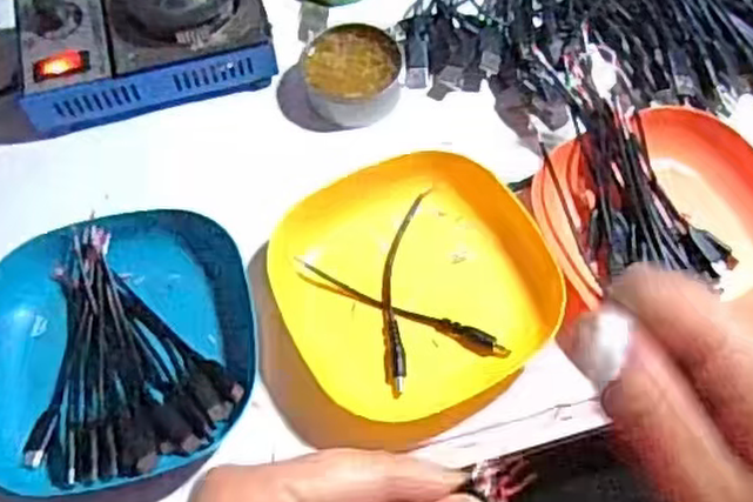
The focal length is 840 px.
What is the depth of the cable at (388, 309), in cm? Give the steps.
Opposite edges: (421, 192), (394, 396)
Actual size ≈ 11.1 cm
Apparent size = sqrt((421 - 394)^2 + (396 - 192)^2) = 206 px
Distance = focal length * actual size / apparent size = 840 * 11.1 / 206 = 45.3 cm
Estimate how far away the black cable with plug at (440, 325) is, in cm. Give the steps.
Opposite edges: (297, 261), (509, 354)
Actual size ≈ 12.3 cm
Apparent size = sqrt((509 - 297)^2 + (354 - 261)^2) = 232 px
Distance = focal length * actual size / apparent size = 840 * 12.3 / 232 = 44.5 cm
